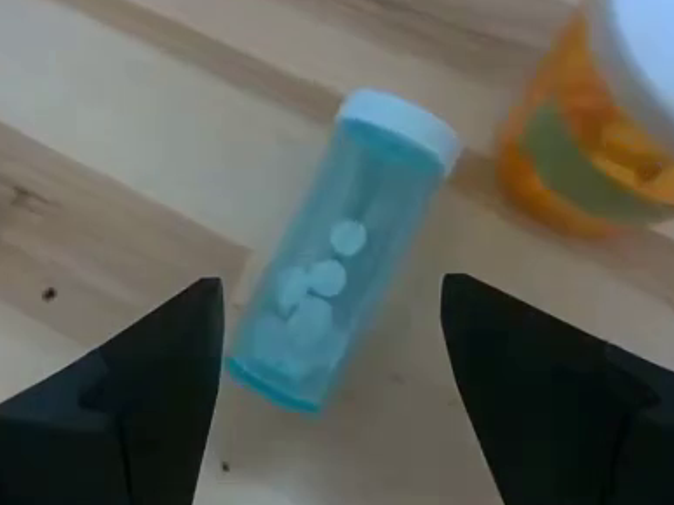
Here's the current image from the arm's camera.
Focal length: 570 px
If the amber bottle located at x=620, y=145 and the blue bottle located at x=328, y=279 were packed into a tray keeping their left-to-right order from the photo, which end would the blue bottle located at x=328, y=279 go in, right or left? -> Left.
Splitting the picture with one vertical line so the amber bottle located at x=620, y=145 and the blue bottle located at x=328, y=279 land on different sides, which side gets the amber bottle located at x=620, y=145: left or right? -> Right.
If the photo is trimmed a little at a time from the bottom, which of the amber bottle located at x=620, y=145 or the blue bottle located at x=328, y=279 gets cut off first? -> The blue bottle.
